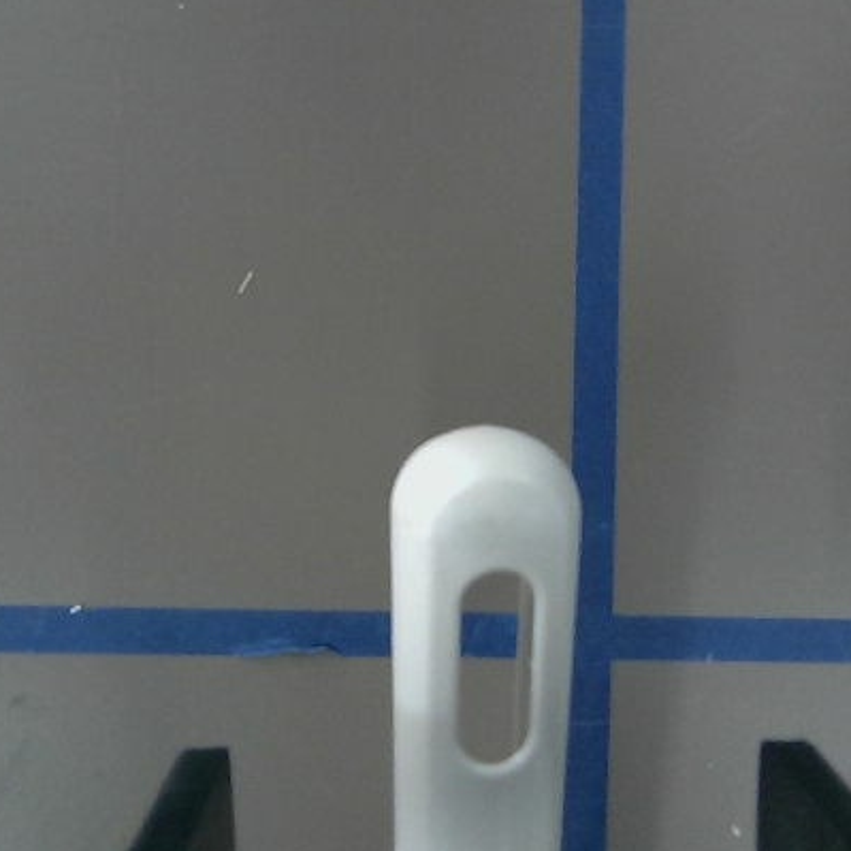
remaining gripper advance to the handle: 5.5cm
